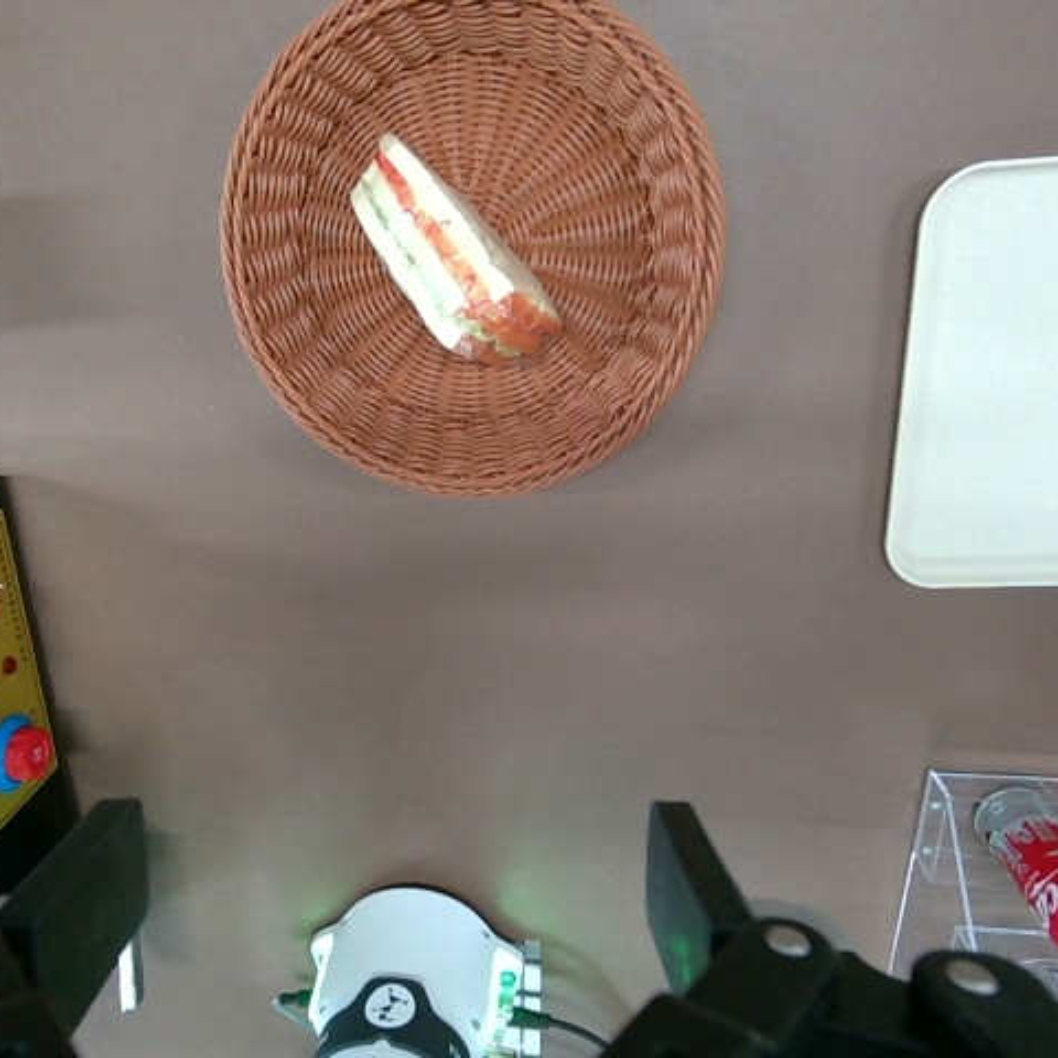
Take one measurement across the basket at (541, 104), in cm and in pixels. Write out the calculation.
True size: about 29.1 cm
Edges: (223, 247), (721, 247)
Size in pixels = 721 - 223 = 498 px
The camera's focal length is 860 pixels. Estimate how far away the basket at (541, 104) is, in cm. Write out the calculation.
Depth = focal length * true size / size in pixels = 860 * 29.1 / 498 = 50.3 cm
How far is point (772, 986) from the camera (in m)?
0.096
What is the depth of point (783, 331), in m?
0.536
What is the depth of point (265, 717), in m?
0.696
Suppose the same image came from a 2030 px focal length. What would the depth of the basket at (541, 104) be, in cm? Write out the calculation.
Depth = focal length * true size / size in pixels = 2030 * 29.1 / 498 = 118.6 cm
